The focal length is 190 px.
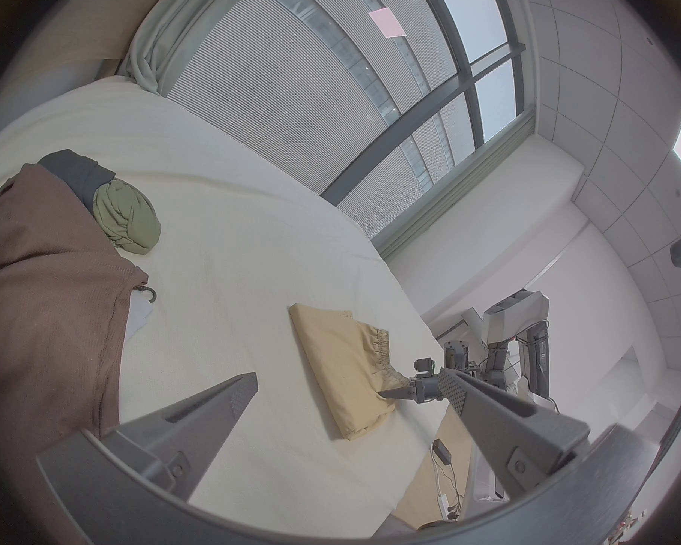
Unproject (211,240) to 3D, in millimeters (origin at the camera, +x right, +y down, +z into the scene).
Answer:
(-242, -62, 324)

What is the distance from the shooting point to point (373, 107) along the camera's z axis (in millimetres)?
1117

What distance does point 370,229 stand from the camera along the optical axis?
1.96m

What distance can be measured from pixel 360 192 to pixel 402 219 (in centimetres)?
57.4

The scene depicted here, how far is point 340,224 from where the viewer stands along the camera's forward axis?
1207mm

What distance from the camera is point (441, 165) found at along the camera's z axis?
1.68m

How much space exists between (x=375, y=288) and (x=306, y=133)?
42.30 inches

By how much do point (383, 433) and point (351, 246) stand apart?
2.804 feet

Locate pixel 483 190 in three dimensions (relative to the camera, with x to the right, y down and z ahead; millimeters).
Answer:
(1633, -951, 1814)

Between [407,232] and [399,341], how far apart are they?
1.61m

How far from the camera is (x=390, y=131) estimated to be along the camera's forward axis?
1.27 meters

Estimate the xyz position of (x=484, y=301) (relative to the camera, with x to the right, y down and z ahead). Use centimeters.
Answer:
(188.8, 37.0, 217.7)

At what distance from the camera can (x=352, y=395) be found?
0.29 metres

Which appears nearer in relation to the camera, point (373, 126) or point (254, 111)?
point (254, 111)

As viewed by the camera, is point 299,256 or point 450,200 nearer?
point 299,256

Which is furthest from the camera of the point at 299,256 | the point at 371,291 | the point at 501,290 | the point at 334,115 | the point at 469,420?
the point at 501,290

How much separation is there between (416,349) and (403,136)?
146.4cm

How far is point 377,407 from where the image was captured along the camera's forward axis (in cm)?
32.2

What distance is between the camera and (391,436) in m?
0.32

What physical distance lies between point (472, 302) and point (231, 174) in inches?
110.05

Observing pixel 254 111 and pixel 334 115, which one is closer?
pixel 254 111

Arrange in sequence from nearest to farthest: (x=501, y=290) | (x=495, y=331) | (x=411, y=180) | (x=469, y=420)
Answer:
(x=469, y=420) → (x=495, y=331) → (x=411, y=180) → (x=501, y=290)

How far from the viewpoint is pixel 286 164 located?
3.988 feet
